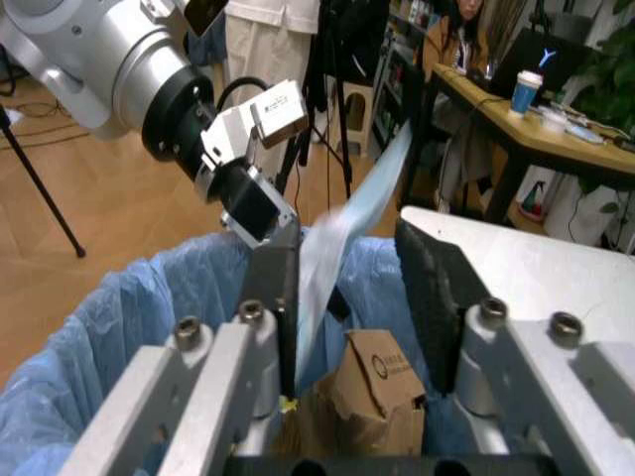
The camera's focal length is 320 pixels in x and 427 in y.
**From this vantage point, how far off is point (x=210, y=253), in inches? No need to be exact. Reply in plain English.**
Point (x=210, y=253) lies at roughly 9 inches from the camera.

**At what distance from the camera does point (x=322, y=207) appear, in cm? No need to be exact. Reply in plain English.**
In camera coordinates, point (x=322, y=207) has a depth of 198 centimeters.

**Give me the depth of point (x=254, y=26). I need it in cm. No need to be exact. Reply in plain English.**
Point (x=254, y=26) has a depth from the camera of 94 centimeters.

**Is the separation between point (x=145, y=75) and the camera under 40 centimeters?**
yes

